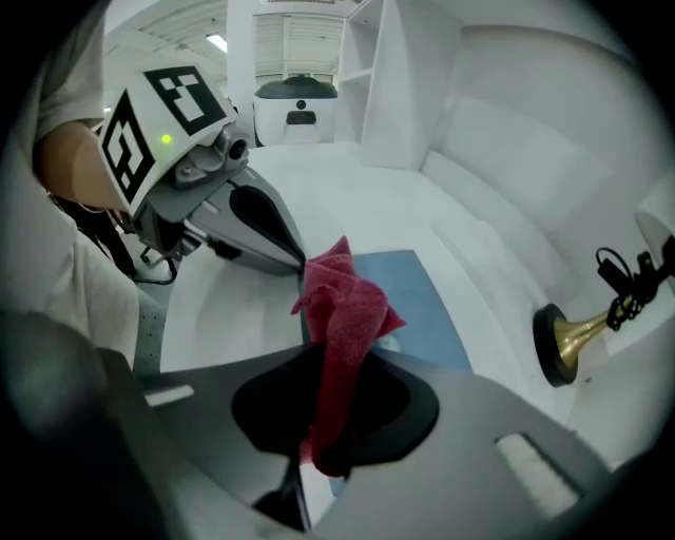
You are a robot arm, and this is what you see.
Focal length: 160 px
distance between the flat blue notebook seen at <425, 299> and the crumpled red fabric cloth seen at <346, 317>: 11.5 cm
the flat blue notebook seen at <425, 299>-the crumpled red fabric cloth seen at <346, 317> closer to camera: the crumpled red fabric cloth
straight-line distance the spot at pixel <224, 230> to the spot at pixel <463, 271>: 28.0 cm
farther object (the spot at pixel <353, 326> | the spot at pixel <222, 300>): the spot at pixel <222, 300>
Euclidean the spot at pixel <254, 349>–the spot at pixel <353, 326>: 9.4 cm
